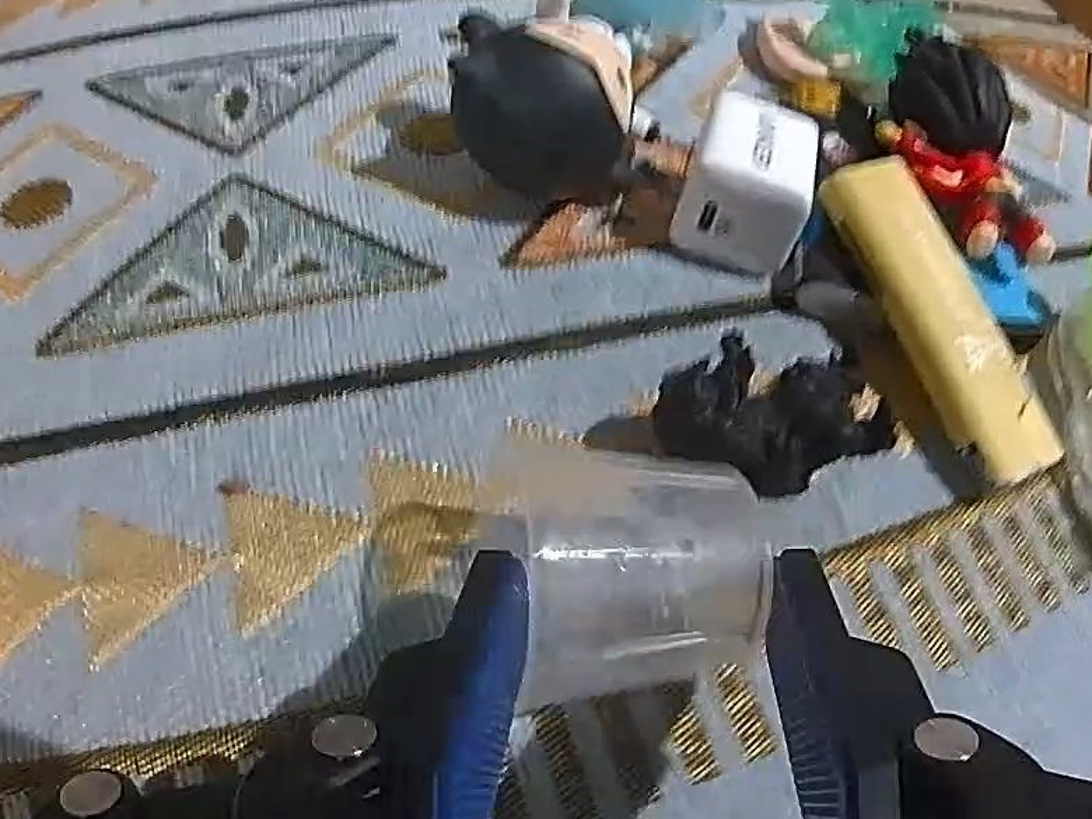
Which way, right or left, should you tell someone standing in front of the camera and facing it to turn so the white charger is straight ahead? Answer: left
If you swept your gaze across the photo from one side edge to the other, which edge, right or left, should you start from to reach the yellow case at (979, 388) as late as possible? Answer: left
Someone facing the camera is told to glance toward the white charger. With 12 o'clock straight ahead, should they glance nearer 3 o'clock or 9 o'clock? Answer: 9 o'clock
